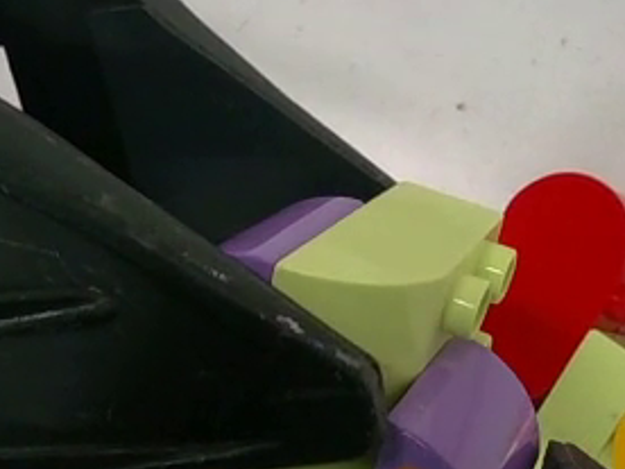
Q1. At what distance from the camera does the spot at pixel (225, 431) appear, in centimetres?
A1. 11.0cm.

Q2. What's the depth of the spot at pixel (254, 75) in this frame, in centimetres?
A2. 16.4cm.

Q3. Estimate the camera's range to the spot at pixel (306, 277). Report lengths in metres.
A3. 0.117m.

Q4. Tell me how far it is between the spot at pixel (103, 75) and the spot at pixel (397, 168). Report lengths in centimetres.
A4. 15.2cm.

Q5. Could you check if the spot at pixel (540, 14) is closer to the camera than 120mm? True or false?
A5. False.

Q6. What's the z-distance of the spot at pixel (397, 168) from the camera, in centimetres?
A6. 30.2cm.

